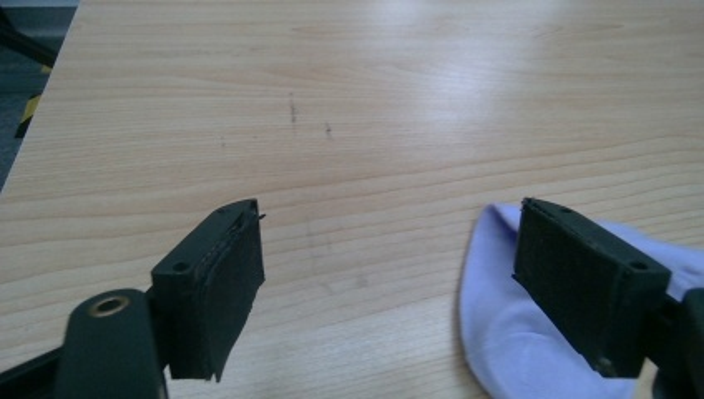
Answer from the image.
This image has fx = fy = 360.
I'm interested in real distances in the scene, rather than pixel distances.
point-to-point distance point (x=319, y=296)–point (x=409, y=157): 10.1 cm
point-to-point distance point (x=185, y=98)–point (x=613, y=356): 23.9 cm
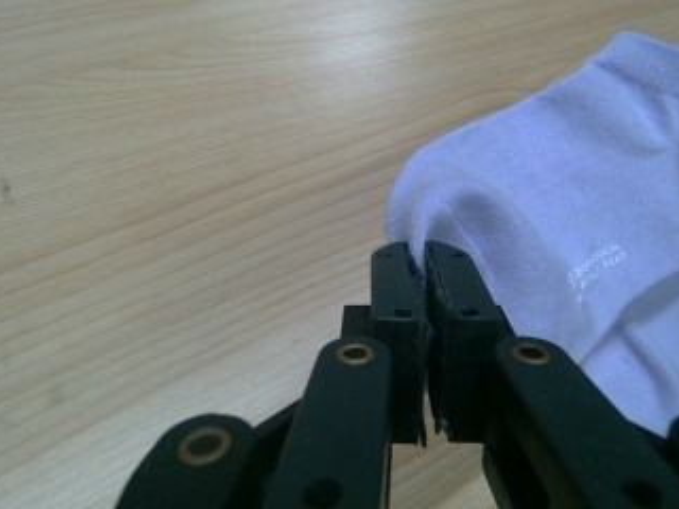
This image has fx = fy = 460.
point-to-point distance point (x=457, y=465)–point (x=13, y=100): 26.2 cm
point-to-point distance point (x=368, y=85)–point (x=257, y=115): 6.7 cm
